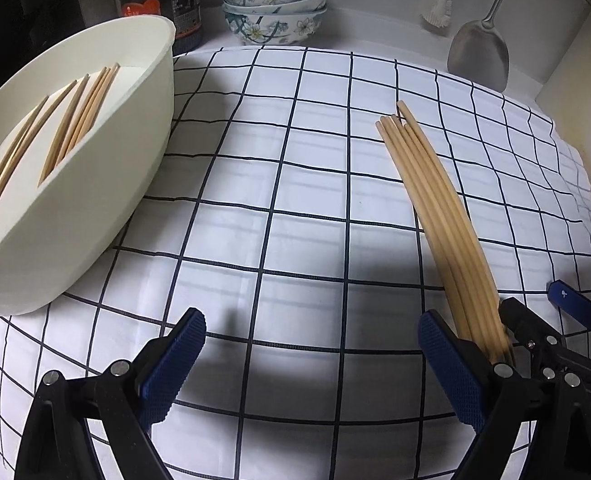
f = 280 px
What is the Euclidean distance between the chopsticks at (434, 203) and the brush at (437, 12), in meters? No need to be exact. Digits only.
0.30
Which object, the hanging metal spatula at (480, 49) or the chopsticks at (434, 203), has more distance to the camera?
hanging metal spatula
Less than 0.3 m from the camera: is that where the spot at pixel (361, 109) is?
Yes.
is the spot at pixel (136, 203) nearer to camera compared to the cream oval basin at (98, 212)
No.
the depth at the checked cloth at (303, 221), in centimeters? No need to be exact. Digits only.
17
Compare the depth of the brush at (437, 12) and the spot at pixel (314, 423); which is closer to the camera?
spot at pixel (314, 423)
